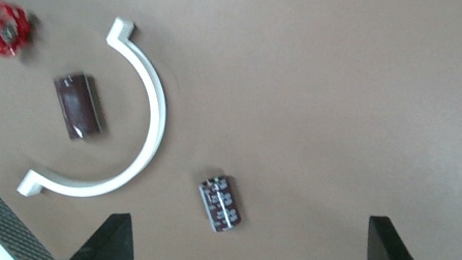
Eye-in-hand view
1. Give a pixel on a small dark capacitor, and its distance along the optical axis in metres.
(x=220, y=203), 0.38 meters
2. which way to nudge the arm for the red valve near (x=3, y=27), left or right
Left.
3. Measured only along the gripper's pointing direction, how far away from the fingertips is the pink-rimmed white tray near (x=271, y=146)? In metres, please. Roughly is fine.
No pink-rimmed white tray visible.
